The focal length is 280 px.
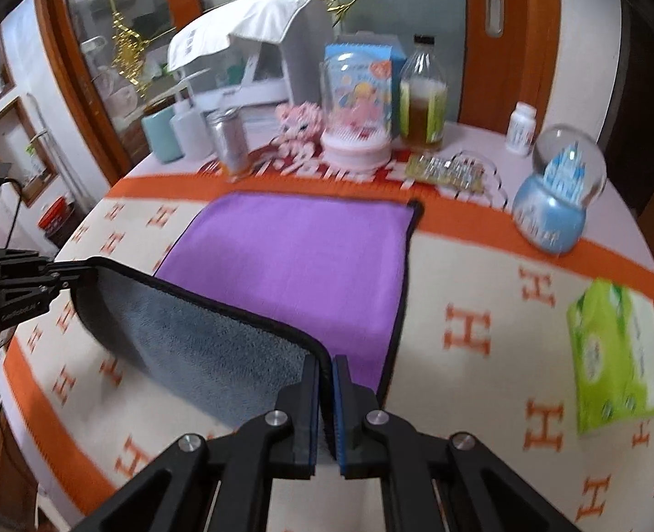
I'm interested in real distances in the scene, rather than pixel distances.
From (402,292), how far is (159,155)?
22.53 inches

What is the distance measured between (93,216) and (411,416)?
0.682 metres

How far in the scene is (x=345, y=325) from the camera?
9.39 inches

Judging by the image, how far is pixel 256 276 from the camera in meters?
0.282

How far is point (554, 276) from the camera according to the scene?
9.79 inches

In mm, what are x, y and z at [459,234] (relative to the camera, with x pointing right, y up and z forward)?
(153, 38, 298)

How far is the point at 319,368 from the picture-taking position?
11.8cm

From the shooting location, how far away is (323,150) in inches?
17.28

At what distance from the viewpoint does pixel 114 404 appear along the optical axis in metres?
0.205

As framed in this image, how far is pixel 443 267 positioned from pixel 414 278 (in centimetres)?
3.5

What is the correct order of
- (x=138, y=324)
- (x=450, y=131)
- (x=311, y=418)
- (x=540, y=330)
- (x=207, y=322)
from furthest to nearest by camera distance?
1. (x=450, y=131)
2. (x=540, y=330)
3. (x=138, y=324)
4. (x=207, y=322)
5. (x=311, y=418)

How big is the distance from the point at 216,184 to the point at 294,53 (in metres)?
0.280

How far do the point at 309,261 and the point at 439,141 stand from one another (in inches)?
12.33

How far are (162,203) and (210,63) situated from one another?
31.8 cm

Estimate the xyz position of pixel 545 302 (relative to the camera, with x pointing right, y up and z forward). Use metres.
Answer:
(0.234, -0.033, 0.230)

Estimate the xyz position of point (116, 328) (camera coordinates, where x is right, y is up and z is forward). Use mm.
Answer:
(-197, -54, 203)

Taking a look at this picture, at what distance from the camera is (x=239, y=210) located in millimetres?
353

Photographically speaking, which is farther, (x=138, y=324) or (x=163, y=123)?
(x=163, y=123)

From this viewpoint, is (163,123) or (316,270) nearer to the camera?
(316,270)

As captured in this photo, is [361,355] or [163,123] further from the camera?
[163,123]

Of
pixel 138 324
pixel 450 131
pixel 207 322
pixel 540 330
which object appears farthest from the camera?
pixel 450 131

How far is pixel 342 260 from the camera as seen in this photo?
0.281 m

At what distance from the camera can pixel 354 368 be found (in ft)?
0.702
